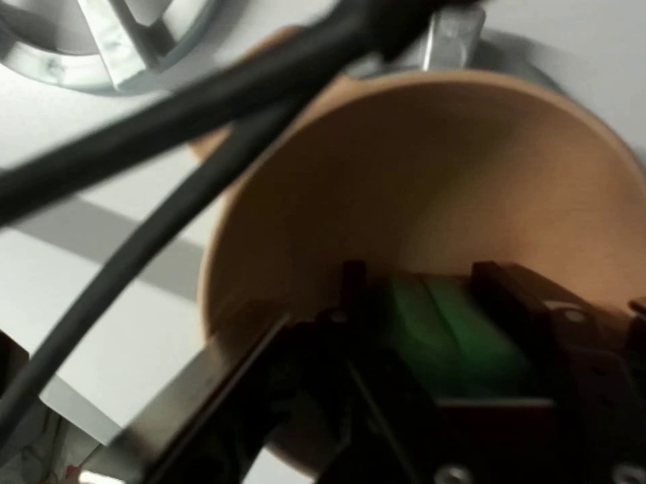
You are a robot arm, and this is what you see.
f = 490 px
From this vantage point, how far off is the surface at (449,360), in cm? around 12.0 centimetres
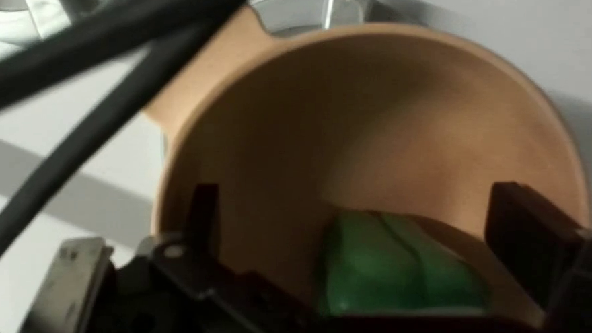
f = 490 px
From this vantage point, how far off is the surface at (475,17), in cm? around 19.9 centimetres
